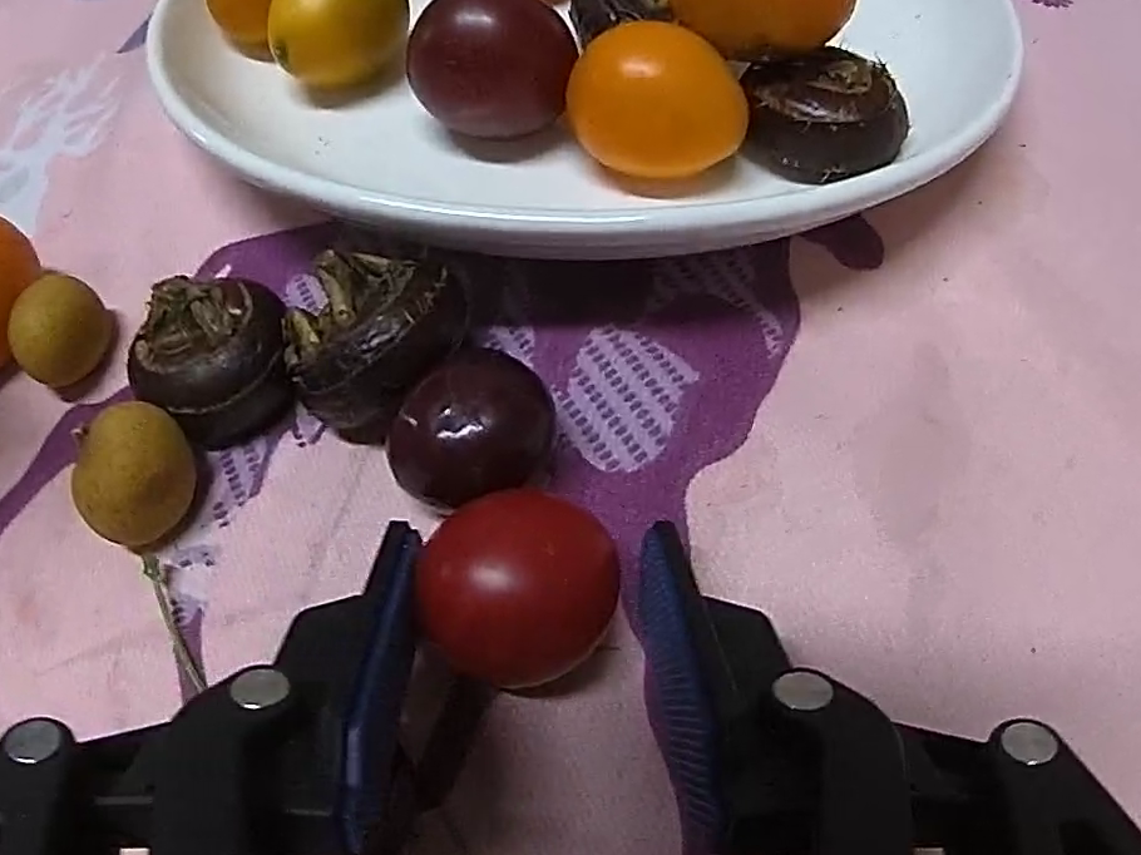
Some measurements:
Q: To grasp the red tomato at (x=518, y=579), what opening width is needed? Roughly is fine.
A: 3 cm
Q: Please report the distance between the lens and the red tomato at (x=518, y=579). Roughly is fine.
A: 10 cm
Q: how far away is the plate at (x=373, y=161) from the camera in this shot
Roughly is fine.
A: 18 cm
